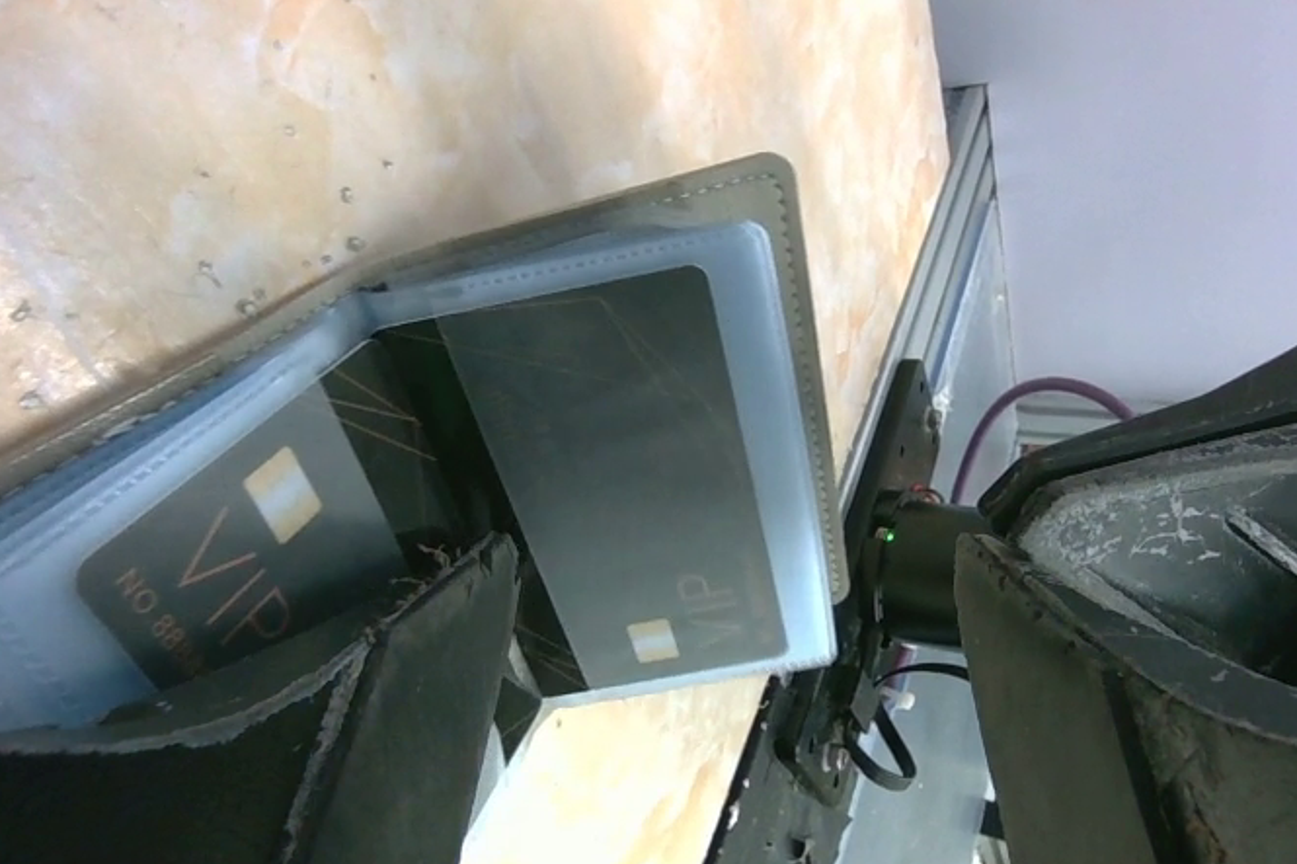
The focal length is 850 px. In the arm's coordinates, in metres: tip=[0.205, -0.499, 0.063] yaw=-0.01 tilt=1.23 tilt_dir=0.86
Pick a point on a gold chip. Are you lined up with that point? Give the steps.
Gold chip: pixel (652, 642)
Going straight down, the gripper lands at: (733, 554)
Error right in the picture ≈ 0.000 m
Error up in the picture ≈ -0.019 m
Picture right, in the arm's axes = (cos(yaw), sin(yaw)) = (cos(-0.01), sin(-0.01)) = (1.000, -0.010)
Picture up, in the arm's axes = (-sin(yaw), cos(yaw)) = (0.010, 1.000)
Move = error right × picture right + error up × picture up = 0.000 × (1.000, -0.010) + (-0.019) × (0.010, 1.000) = (0.000, -0.019) m
New position = tip + move = (0.205, -0.499) + (0.000, -0.019) = (0.205, -0.518) m
Length of the move = √(0.000² + (-0.019)²) = 0.019 m
Lined up (within 0.02 m)? 0.019 < 0.02, so yes
